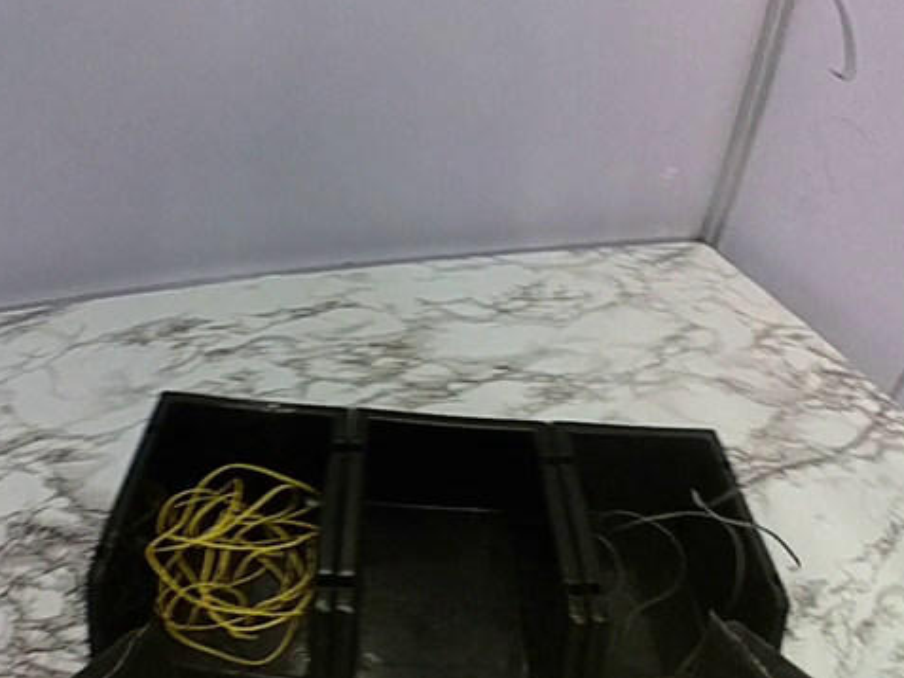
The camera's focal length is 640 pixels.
To line up with the black tray at (469,606), the gripper should sidestep right.
Left/right direction to push the black tray at (469,606) to the yellow coil: left.
